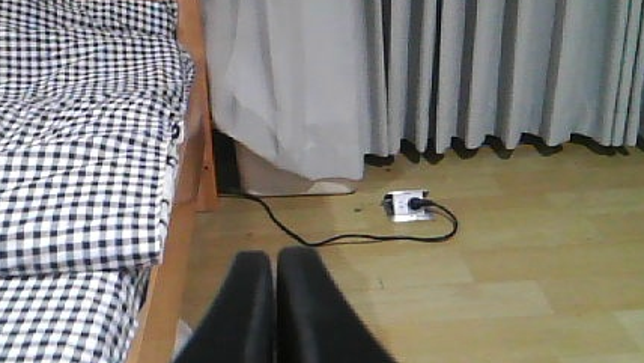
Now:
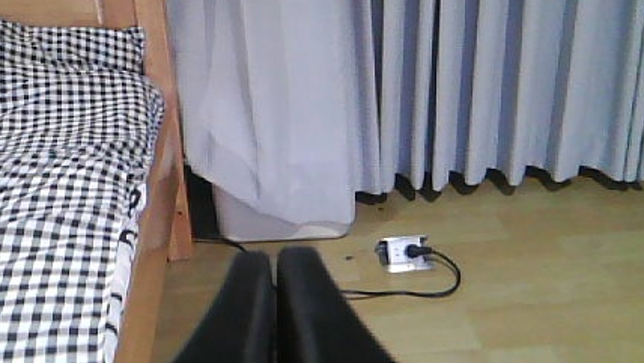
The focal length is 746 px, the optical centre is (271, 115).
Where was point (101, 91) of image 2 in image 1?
[141, 51]
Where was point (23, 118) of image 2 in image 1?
[75, 72]
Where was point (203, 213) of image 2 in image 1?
[227, 172]
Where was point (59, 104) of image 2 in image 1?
[106, 61]
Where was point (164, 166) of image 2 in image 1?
[193, 125]
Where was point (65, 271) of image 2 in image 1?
[126, 174]
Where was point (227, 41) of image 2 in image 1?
[250, 13]
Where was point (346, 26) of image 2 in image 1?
[357, 1]
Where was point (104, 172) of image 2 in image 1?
[151, 108]
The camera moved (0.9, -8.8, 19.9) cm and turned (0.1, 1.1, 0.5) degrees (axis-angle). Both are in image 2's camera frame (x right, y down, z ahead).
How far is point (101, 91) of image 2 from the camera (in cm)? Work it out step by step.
In image 1: (141, 51)
Lens distortion: small
Without the rotation = (141, 51) rotated by (-0.1, -1.1, -0.5) degrees = (126, 53)
Parallax in y = 53 - 91 = -38 px
Pixels from centre = 53 - 115 = -62 px
Depth = (focal length × move down - pixels from centre × move ahead) / parallax = (746 × (-8.8) - (-62) × 19.9) / (-38) = (-6564.8 - (-1233.8)) / (-38) = -5331 / (-38) = 140.3 cm
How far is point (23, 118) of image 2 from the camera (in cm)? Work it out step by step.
In image 1: (75, 72)
Lens distortion: small
Without the rotation = (75, 72) rotated by (-0.1, -1.1, -0.5) degrees = (59, 75)
Parallax in y = 75 - 118 = -43 px
Pixels from centre = 75 - 115 = -40 px
Depth = (focal length × move down - pixels from centre × move ahead) / parallax = (746 × (-8.8) - (-40) × 19.9) / (-43) = (-6564.8 - (-796)) / (-43) = -5768.8 / (-43) = 134.2 cm
